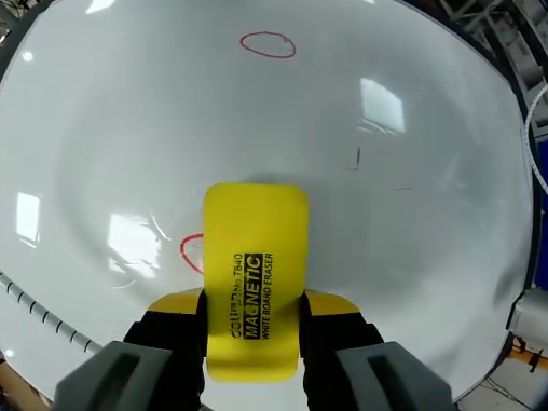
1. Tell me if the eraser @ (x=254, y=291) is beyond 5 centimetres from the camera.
yes
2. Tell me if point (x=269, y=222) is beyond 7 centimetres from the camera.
yes
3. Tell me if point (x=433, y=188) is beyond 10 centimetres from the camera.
yes
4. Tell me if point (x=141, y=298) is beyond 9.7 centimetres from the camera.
yes
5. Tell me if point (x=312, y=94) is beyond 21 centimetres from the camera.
no
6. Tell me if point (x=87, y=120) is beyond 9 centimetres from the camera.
yes
